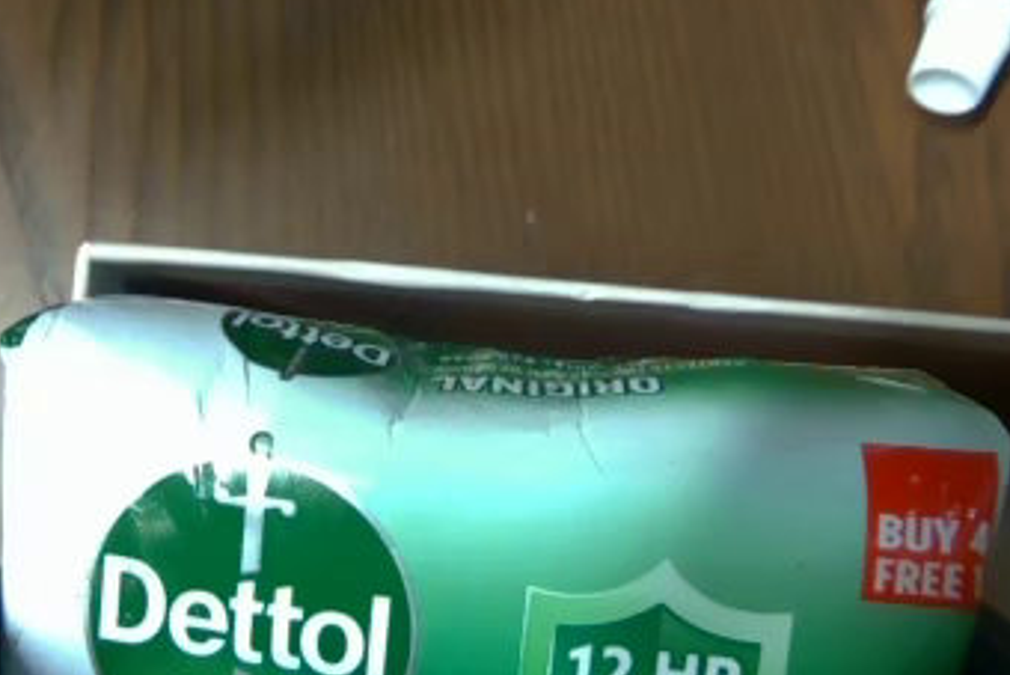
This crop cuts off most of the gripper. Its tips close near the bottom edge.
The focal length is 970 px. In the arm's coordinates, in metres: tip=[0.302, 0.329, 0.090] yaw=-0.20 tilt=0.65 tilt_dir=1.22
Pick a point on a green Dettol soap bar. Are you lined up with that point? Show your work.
Green Dettol soap bar: pixel (453, 593)
Where the gripper would land if lowered vertically: (464, 656)
Gap right in the picture: about -0.004 m
Gap up in the picture: about 0.007 m
Picture right, in the arm's axes = (cos(yaw), sin(yaw)) = (cos(-0.20), sin(-0.20)) = (0.980, -0.199)
Picture up, in the arm's axes = (-sin(yaw), cos(yaw)) = (0.199, 0.980)
Move = gap right * picture right + gap up * picture up = -0.004 * (0.980, -0.199) + 0.007 * (0.199, 0.980) = (-0.003, 0.008) m
New position = tip + move = (0.302, 0.329) + (-0.003, 0.008) = (0.299, 0.337) m
Distance to move = sqrt((-0.003)^2 + 0.008^2) = 0.009 m
Lined up (within 0.02 m)? 0.009 < 0.02, so yes
